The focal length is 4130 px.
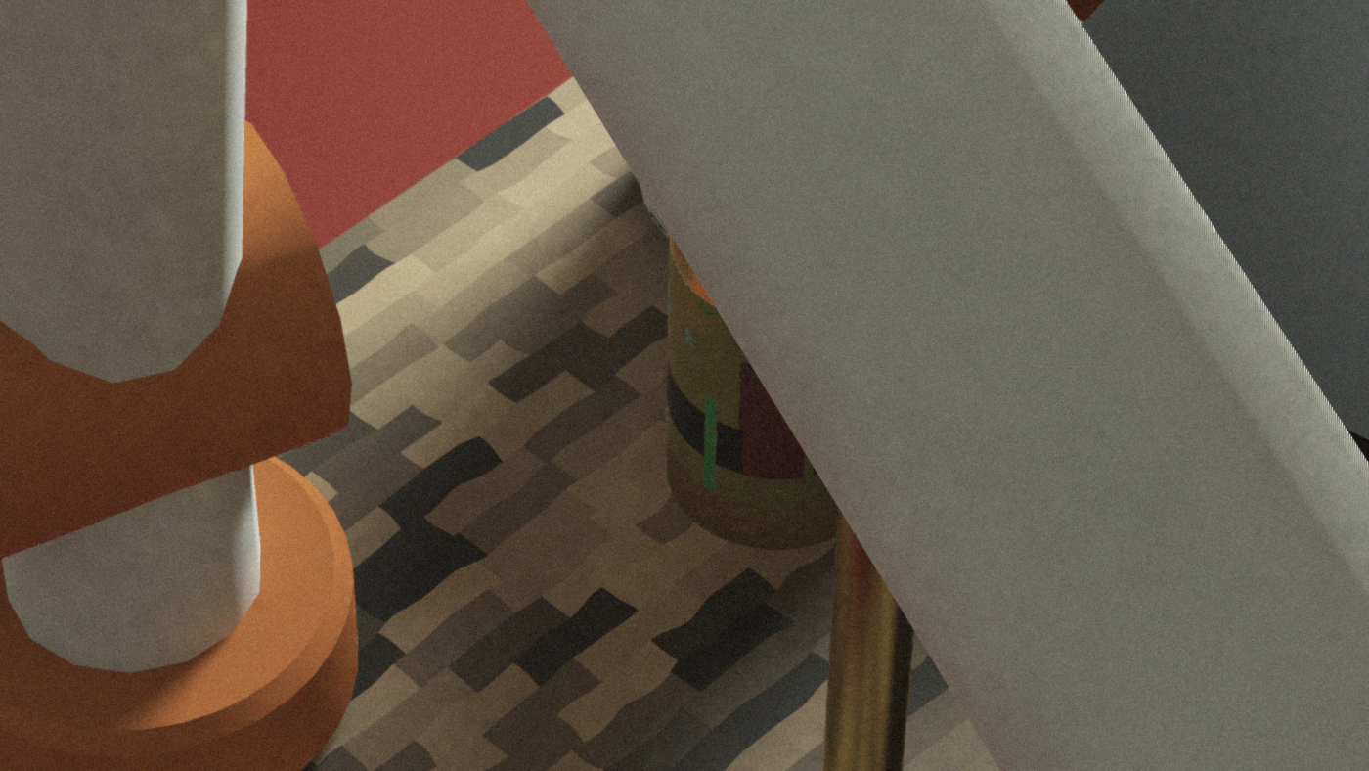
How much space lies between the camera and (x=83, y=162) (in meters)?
0.765

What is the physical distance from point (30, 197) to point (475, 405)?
239 mm

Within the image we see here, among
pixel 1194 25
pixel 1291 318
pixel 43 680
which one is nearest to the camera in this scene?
pixel 1291 318

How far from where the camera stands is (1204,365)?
475 millimetres

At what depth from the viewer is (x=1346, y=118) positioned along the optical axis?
739 millimetres

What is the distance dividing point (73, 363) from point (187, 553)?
0.232 ft

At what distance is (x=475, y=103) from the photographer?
77.51 inches

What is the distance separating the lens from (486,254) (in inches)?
40.78

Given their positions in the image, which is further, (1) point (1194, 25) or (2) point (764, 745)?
(2) point (764, 745)

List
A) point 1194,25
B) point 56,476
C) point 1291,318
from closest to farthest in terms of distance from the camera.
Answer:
point 1291,318, point 1194,25, point 56,476

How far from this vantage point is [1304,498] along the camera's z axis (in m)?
0.471

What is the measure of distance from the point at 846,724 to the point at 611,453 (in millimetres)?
190

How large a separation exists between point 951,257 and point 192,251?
34.9 centimetres

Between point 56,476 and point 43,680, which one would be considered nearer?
point 56,476

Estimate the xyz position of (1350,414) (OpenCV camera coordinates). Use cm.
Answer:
(11.1, 0.5, 69.0)

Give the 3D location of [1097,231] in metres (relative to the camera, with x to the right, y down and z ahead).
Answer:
(0.048, -0.018, 0.479)

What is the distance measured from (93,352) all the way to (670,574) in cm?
19.3

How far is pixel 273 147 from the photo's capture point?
194.6cm

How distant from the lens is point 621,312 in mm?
1023

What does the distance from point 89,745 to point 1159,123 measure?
288 millimetres

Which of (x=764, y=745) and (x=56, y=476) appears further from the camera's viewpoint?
(x=764, y=745)

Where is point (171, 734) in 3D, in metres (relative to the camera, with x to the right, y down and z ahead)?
(-0.110, 0.075, 0.888)

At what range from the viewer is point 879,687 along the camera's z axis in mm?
804
